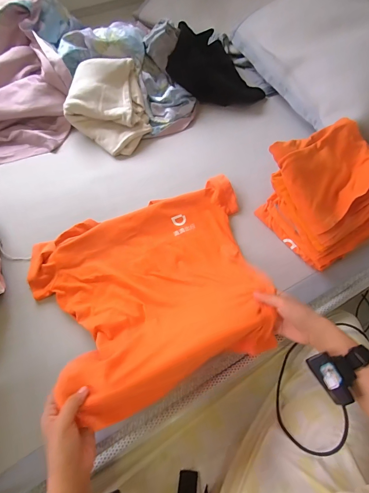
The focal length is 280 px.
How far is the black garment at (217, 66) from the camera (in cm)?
93.5
